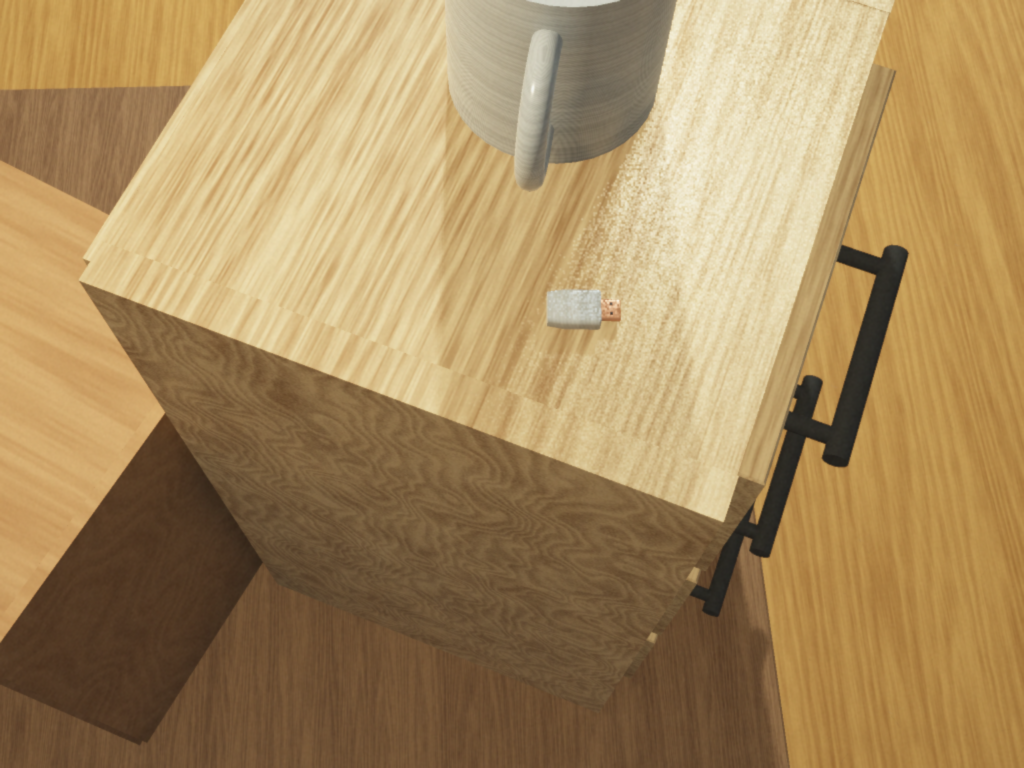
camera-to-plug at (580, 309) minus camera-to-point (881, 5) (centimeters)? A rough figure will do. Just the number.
-7

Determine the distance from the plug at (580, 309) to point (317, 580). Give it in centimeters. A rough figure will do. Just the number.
39

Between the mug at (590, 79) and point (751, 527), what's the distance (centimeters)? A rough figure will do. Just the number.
29

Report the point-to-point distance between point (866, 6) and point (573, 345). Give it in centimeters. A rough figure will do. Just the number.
19

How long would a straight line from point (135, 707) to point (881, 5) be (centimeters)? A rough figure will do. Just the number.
57

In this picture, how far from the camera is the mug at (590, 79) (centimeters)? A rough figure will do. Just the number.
38

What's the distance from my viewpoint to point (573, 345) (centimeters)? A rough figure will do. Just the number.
40

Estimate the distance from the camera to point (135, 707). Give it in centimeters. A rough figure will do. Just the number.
70

